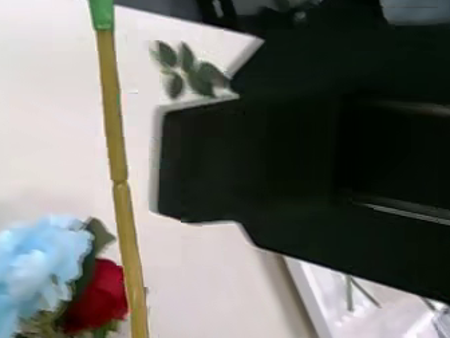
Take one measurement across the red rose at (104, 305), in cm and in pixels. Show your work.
Physical size ≈ 4.3 cm
Edges: (83, 293), (123, 317)
Apparent size = √((123 − 83)² + (317 − 293)²) = 47 px
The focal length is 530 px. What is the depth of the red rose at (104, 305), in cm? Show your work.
Distance from the camera = focal length × physical size / apparent size = 530 × 4.3 / 47 = 48.5 cm
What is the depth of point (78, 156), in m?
0.598
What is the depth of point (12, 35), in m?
0.607
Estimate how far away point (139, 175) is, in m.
0.650
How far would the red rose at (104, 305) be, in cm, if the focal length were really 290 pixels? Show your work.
Distance from the camera = focal length × physical size / apparent size = 290 × 4.3 / 47 = 26.5 cm
